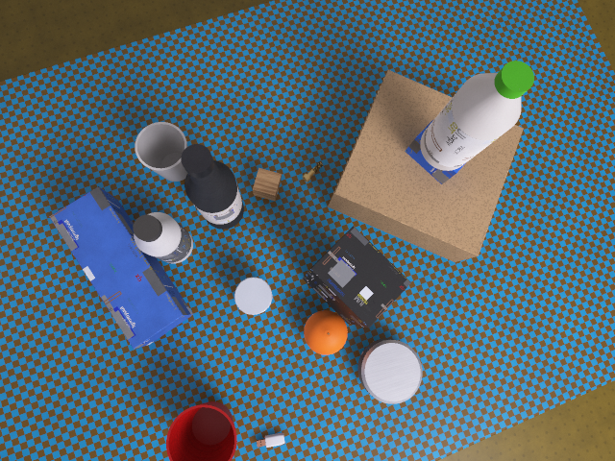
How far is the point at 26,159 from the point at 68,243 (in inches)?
7.30

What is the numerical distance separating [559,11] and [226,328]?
0.762 meters

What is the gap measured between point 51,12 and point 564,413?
191.0 centimetres

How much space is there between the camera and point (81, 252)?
22.50 inches

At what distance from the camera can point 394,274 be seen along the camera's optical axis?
50.7 centimetres

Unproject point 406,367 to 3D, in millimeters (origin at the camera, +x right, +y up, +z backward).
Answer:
(136, -187, -612)

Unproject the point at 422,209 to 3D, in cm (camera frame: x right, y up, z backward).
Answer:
(15.5, 2.8, -60.3)

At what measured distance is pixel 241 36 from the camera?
718 millimetres

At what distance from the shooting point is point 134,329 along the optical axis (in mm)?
560

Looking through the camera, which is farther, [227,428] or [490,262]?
[490,262]

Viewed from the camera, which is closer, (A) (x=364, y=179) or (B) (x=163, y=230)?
(B) (x=163, y=230)

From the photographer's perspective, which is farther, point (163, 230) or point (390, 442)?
point (390, 442)

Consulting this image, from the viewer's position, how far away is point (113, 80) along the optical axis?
69.1 cm

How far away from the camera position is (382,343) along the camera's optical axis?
61.7 cm

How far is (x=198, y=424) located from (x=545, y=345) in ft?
1.685

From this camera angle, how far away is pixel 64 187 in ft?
2.157

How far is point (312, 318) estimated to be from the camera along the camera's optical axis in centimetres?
60.9

